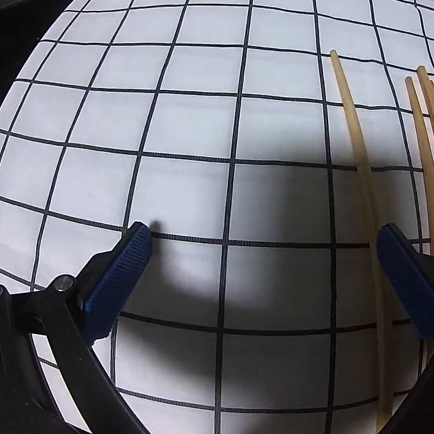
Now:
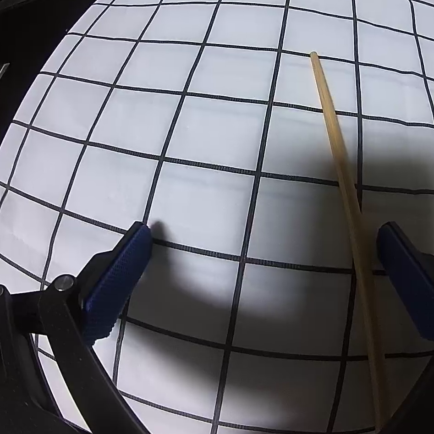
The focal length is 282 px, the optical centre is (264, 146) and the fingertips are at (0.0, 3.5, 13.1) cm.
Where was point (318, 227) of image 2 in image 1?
[293, 206]
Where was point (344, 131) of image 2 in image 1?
[311, 117]
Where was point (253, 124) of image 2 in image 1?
[224, 116]
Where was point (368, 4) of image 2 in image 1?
out of view
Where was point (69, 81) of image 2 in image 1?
[45, 87]
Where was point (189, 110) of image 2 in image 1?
[163, 107]
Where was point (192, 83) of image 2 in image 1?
[164, 81]
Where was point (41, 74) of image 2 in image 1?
[16, 81]
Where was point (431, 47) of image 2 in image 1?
[390, 36]
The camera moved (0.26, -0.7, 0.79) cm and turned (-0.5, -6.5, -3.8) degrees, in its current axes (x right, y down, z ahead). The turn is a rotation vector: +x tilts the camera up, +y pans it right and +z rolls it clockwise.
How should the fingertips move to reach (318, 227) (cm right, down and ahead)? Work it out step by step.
In image 1: (293, 206)
Lens distortion: small
With the camera's turn undone = (293, 206) rotated by (0.5, 6.5, 3.8) degrees = (322, 207)
Parallax in y = 207 − 227 = -20 px
Pixels from centre = 207 − 146 = 61 px
Depth = (focal length × move down − pixels from centre × move ahead) ÷ parallax = (282 × (-0.7) − 61 × 0.79) ÷ (-20) = (-197.4 − 48.19) ÷ (-20) = -245.59 ÷ (-20) = 12.3 cm
Right of the camera ≈ 2.4 cm
Down from the camera ≈ 3.7 cm
From the fingertips = (right, down, depth) − fingertips = (2.4, 3.7, 12.3) − (0.0, 3.5, 13.1) = (2.4, 0.2, -0.8) cm
Between the fingers? maybe
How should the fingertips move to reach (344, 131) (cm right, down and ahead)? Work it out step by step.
In image 1: (311, 117)
Lens distortion: small
With the camera's turn undone = (311, 117) rotated by (0.5, 6.5, 3.8) degrees = (347, 118)
Parallax in y = 118 − 131 = -13 px
Pixels from centre = 118 − 146 = -28 px
Depth = (focal length × move down − pixels from centre × move ahead) ÷ parallax = (282 × (-0.7) − (-28) × 0.79) ÷ (-13) = (-197.4 − (-22.12)) ÷ (-13) = -175.28 ÷ (-13) = 13.5 cm
Right of the camera = (x − centre x) × depth ÷ focal length = (344 − 264) × 13.5 ÷ 282 = 3.8 cm
Down from the camera = (y − centre y) × depth ÷ focal length = (131 − 146) × 13.5 ÷ 282 = -0.7 cm
From the fingertips = (right, down, depth) − fingertips = (3.8, -0.7, 13.5) − (0.0, 3.5, 13.1) = (3.8, -4.2, 0.4) cm
Between the fingers? no
